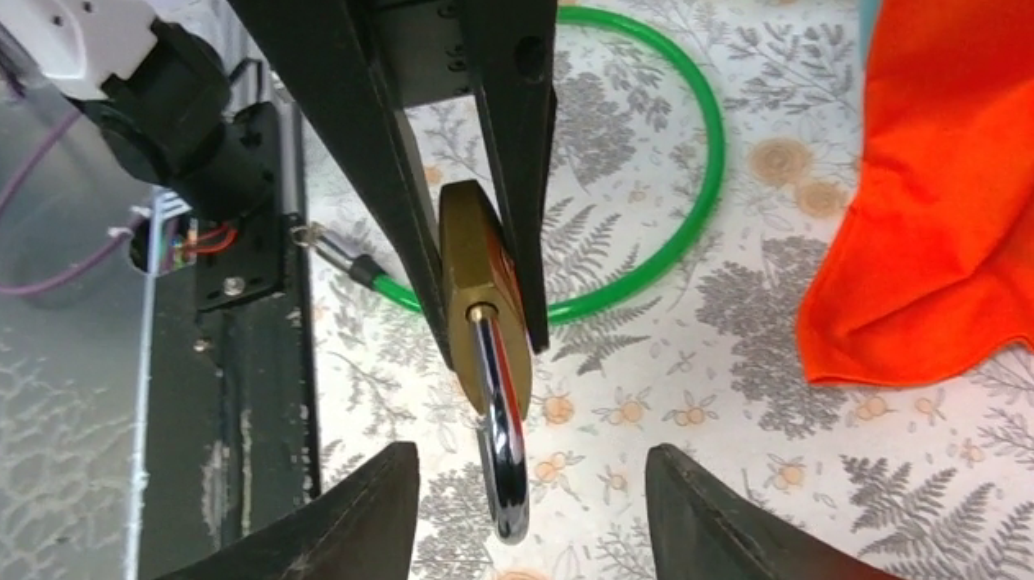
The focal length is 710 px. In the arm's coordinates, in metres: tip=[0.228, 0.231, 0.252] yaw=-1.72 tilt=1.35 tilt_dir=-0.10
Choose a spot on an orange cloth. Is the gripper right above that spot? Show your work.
Orange cloth: at (1033, 231)
Where the gripper would land: (532, 458)
Error right in the picture ≈ 0.223 m
Error up in the picture ≈ 0.183 m
Picture right, in the arm's axes = (cos(yaw), sin(yaw)) = (cos(-1.72), sin(-1.72)) = (-0.149, -0.989)
Picture up, in the arm's axes = (-sin(yaw), cos(yaw)) = (0.989, -0.149)
Move = error right × picture right + error up × picture up = 0.223 × (-0.149, -0.989) + 0.183 × (0.989, -0.149) = (0.148, -0.248) m
Target = tip + move = (0.228, 0.231) + (0.148, -0.248) = (0.376, -0.017) m
Length of the move = √(0.148² + (-0.248)²) = 0.289 m
Lined up (within 0.02 m)? 0.289 ≥ 0.02, so no
